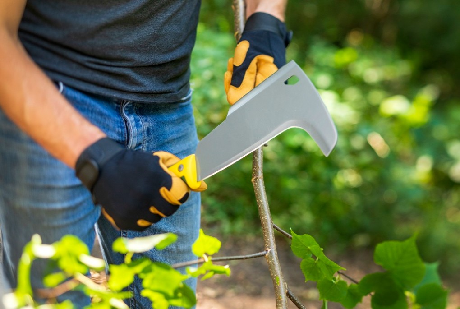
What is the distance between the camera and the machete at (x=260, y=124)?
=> approximately 111.8 cm
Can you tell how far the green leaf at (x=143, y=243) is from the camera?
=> approximately 83.0 cm
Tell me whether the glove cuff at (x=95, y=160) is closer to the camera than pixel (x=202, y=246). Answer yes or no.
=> no
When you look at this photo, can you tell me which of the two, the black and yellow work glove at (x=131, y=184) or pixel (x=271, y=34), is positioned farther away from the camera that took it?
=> pixel (x=271, y=34)
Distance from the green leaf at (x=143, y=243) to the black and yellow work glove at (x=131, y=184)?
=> approximately 25.4 cm
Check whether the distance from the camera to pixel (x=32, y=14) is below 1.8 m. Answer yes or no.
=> yes
